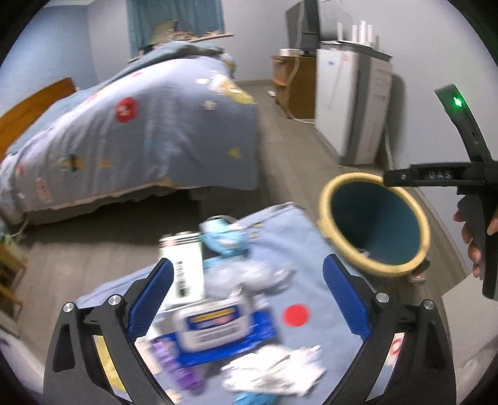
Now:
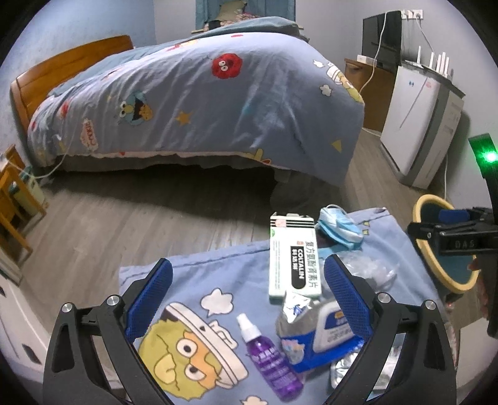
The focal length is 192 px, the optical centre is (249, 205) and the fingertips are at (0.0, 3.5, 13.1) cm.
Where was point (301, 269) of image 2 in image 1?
[182, 280]
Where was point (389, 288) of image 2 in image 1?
[288, 287]
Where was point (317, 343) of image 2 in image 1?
[184, 344]
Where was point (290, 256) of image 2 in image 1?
[175, 270]
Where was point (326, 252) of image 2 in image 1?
[213, 262]
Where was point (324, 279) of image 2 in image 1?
[205, 287]
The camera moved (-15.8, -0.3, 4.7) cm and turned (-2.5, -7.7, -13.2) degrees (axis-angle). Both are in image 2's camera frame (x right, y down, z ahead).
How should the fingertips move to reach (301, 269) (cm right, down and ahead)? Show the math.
In image 1: (182, 280)
Lens distortion: too large to triangulate
Estimated depth ≈ 24.6 cm
Right of the camera ≈ 7.1 cm
Down from the camera ≈ 8.6 cm
Offset = (right, down, depth) − fingertips = (7.1, 8.6, 24.6) − (0.0, 3.5, 13.1) = (7.1, 5.1, 11.5) cm
Would closing now pinch that exact spot? no
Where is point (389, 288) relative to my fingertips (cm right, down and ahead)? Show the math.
In image 1: (288, 287)
Lens distortion: too large to triangulate
Estimated depth ≈ 22.4 cm
Right of the camera ≈ 22.4 cm
Down from the camera ≈ 13.2 cm
Offset = (right, down, depth) − fingertips = (22.4, 13.2, 22.4) − (0.0, 3.5, 13.1) = (22.4, 9.7, 9.3) cm
Would closing now pinch that exact spot? no
